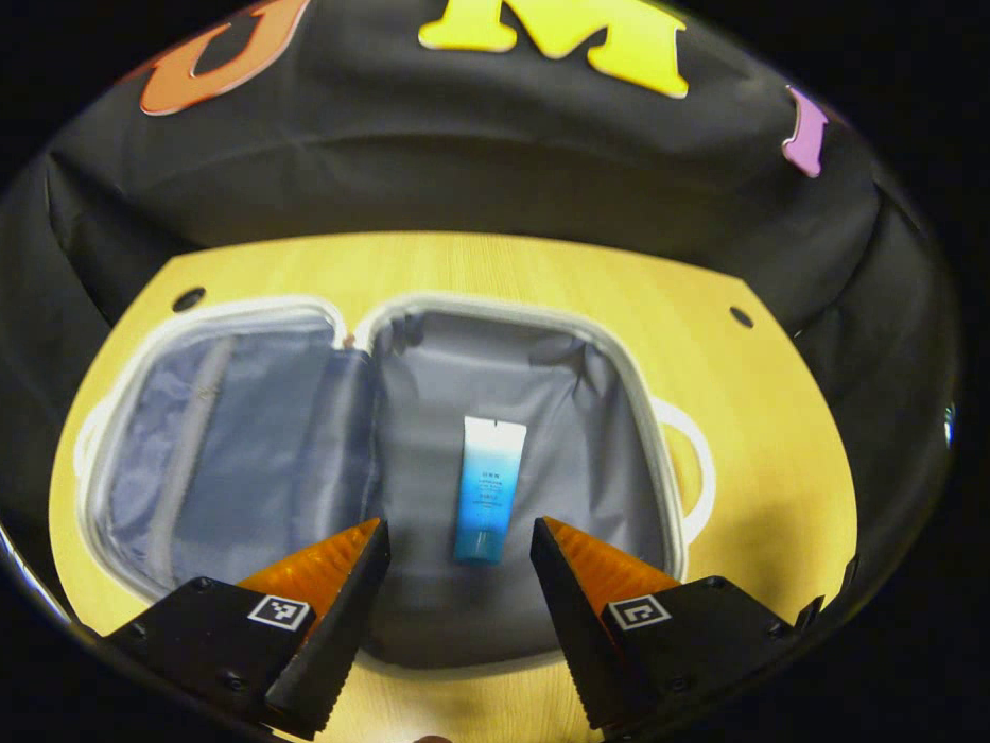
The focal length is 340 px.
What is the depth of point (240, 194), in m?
0.30
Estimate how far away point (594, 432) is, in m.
0.24
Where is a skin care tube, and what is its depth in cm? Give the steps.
Position in the image: (496, 438)
Edge pixels: (461, 489), (514, 493)
Size in the image = sqrt((514 - 461)^2 + (493 - 489)^2) = 53 px
Actual size ≈ 3.5 cm
Depth = focal length * actual size / size in the image = 340 * 3.5 / 53 = 22.5 cm
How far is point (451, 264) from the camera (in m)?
0.39
